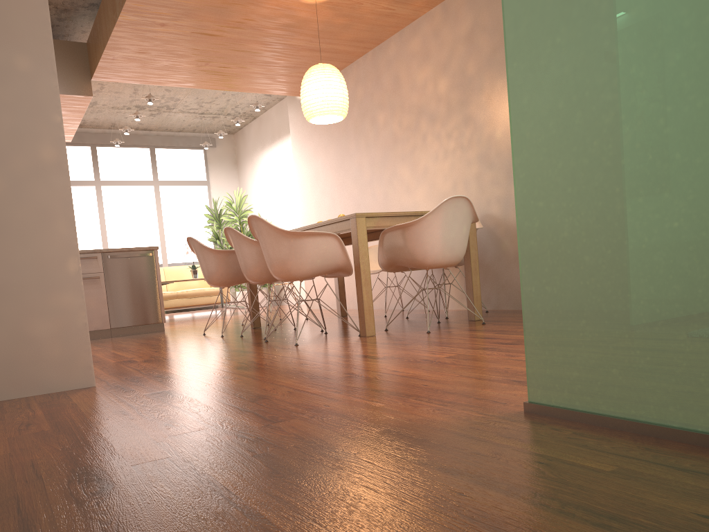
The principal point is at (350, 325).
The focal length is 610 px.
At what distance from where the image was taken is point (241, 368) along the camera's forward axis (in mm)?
3052

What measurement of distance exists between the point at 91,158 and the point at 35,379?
9.22 metres

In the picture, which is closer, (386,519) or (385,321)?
(386,519)

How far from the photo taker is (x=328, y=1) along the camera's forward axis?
17.4 ft

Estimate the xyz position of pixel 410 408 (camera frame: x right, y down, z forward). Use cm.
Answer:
(18, 25, 183)

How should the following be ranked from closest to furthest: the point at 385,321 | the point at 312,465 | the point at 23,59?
the point at 312,465
the point at 23,59
the point at 385,321

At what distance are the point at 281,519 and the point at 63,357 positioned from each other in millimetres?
2120

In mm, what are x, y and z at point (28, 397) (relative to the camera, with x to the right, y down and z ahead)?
(-1418, 320, 2697)

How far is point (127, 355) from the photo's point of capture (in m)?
4.21

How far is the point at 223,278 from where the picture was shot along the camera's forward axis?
515 cm

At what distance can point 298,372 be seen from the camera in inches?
108

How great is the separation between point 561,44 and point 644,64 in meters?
0.23

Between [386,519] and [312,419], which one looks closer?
[386,519]

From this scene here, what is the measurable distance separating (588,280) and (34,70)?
100 inches

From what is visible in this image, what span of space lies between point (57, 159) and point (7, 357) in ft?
3.00

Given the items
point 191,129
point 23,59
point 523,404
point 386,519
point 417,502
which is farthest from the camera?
point 191,129

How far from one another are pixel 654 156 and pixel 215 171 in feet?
37.7

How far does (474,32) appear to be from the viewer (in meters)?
5.23

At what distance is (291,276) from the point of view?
3996 mm

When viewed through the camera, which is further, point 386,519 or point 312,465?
point 312,465

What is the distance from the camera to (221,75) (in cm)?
691

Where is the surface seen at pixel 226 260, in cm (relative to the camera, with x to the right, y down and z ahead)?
(-103, -54, 510)

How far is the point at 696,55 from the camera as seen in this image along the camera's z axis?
118 cm
